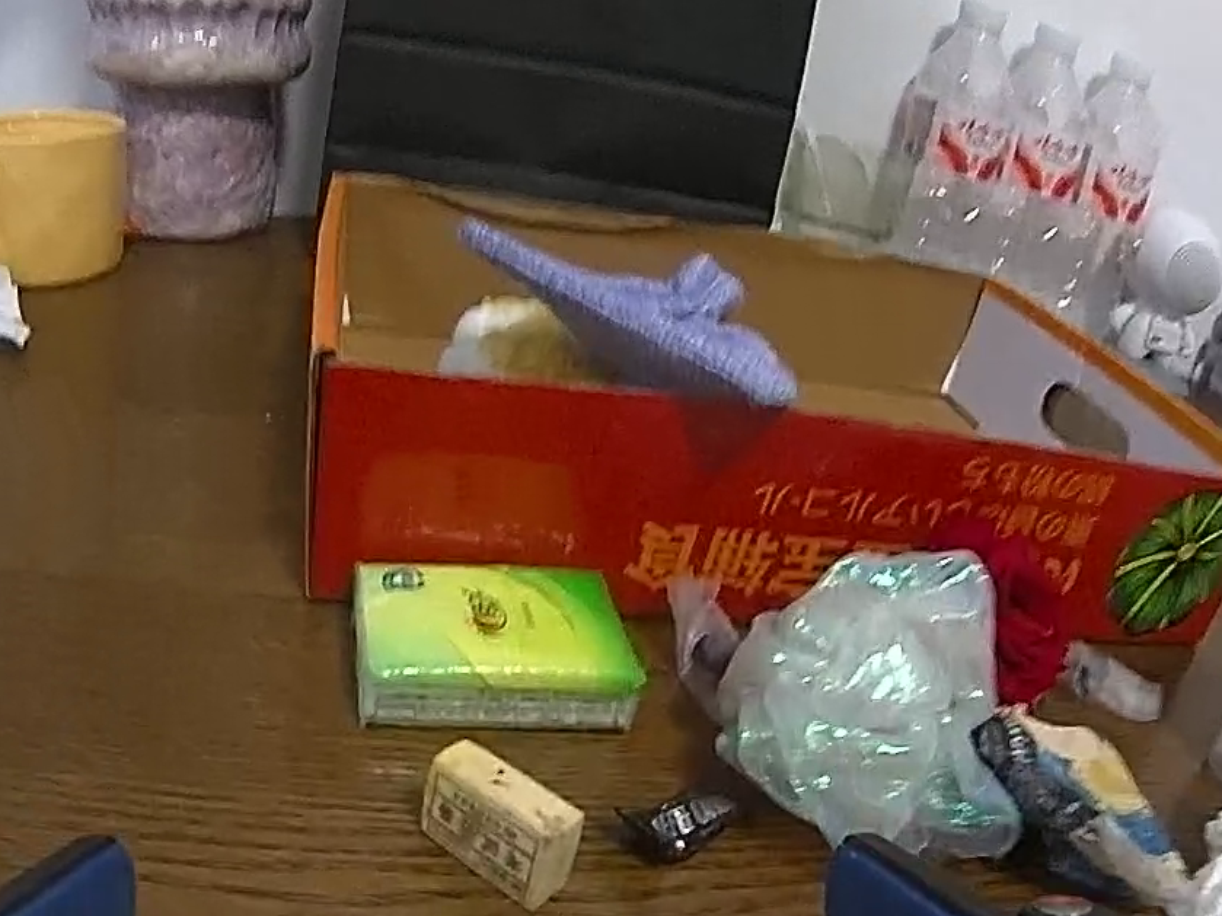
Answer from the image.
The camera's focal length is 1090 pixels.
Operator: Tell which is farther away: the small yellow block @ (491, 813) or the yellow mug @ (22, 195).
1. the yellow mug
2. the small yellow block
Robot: 1.
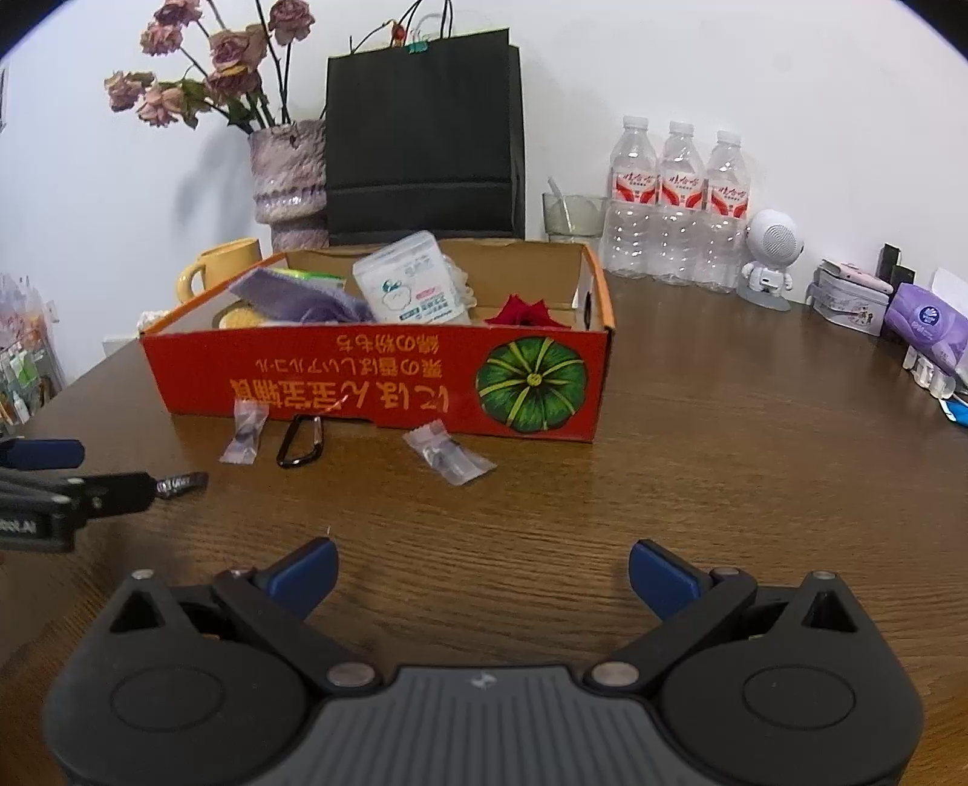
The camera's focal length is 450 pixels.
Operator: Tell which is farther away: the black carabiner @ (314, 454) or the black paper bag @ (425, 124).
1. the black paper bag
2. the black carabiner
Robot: 1.
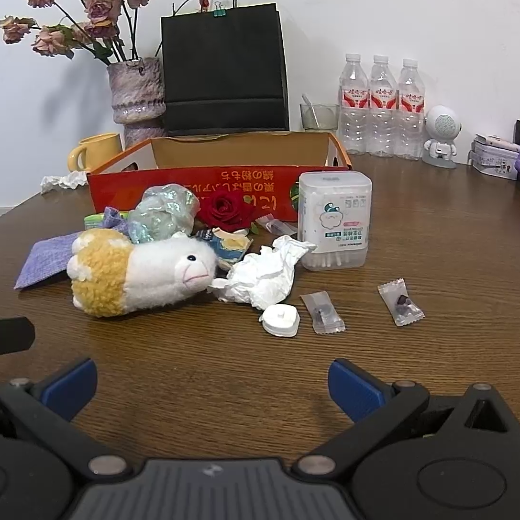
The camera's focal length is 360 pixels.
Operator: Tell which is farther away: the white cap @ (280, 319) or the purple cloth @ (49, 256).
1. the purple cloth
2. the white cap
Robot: 1.
